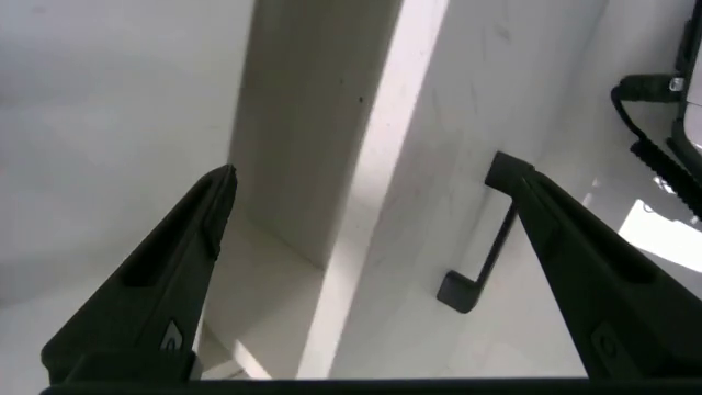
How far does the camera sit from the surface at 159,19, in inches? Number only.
5.6
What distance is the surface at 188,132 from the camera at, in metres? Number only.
0.159
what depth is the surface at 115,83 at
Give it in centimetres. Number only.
13.2
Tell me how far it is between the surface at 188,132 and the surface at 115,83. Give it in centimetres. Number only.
3.3
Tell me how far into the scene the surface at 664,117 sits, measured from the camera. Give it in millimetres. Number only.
407
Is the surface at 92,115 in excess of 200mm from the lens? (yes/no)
no
